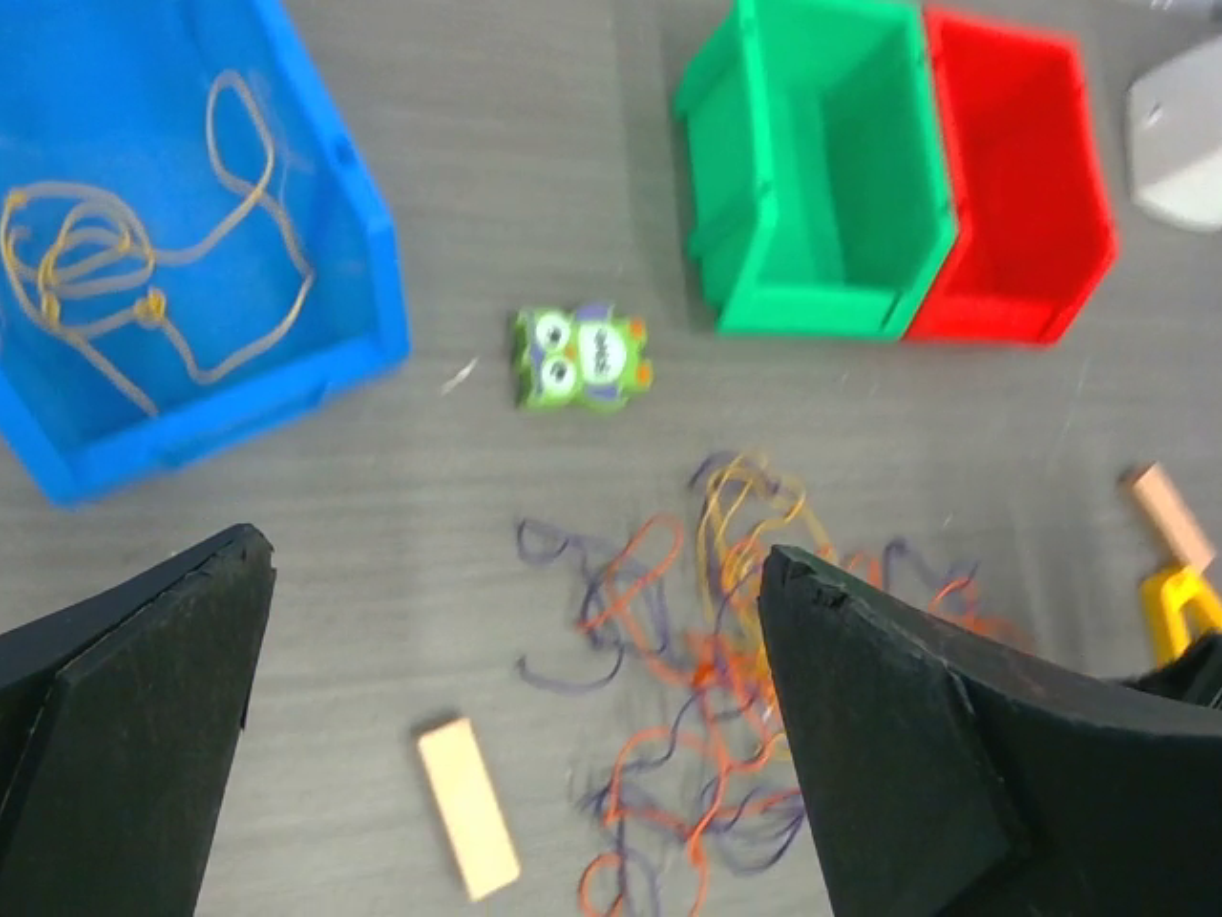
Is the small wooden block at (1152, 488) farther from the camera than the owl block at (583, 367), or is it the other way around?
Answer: the small wooden block
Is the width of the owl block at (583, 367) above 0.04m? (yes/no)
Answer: yes
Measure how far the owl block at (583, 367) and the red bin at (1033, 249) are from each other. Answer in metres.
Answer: 0.324m
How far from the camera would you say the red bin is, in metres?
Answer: 0.523m
